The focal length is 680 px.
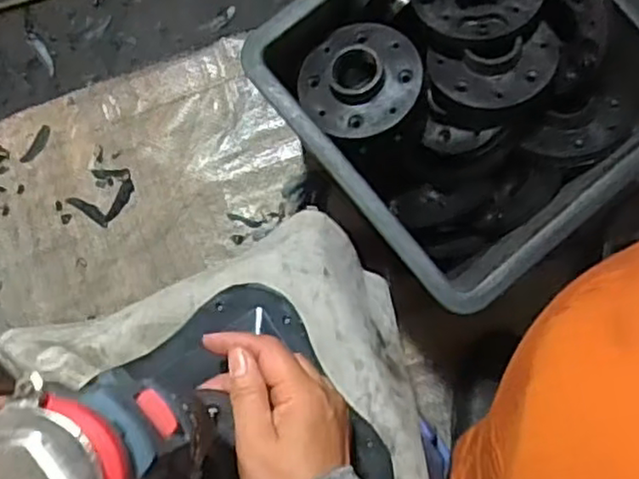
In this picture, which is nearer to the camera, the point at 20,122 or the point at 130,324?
the point at 130,324

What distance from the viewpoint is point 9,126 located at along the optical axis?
2.521 feet

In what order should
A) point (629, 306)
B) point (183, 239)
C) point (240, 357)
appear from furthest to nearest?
1. point (183, 239)
2. point (240, 357)
3. point (629, 306)

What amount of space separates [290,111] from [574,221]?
21.8 centimetres

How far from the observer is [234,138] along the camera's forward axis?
0.74 meters

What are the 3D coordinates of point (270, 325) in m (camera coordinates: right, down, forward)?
(-0.034, 0.060, 0.475)

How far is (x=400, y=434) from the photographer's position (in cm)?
47.1

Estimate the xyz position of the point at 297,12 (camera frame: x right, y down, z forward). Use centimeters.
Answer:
(-1.6, -17.0, 50.8)

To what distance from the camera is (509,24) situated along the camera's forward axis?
0.49 metres

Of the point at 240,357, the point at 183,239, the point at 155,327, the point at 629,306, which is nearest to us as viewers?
the point at 629,306

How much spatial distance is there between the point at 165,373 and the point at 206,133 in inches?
13.64

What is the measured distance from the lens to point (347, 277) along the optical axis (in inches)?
19.80

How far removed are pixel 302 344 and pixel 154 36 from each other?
46.0cm

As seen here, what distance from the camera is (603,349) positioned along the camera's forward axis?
1.152ft

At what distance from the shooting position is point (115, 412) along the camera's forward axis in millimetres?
219

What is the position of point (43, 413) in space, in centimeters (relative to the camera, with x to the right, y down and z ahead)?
(-8.2, 5.2, 20.1)

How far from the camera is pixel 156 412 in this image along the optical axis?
0.798 ft

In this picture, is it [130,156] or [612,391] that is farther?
[130,156]

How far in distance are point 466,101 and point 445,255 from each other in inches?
5.58

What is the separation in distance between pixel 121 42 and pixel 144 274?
264 millimetres

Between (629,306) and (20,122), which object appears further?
(20,122)

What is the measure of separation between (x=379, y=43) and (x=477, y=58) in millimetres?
75

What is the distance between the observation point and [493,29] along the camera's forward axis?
0.50 meters
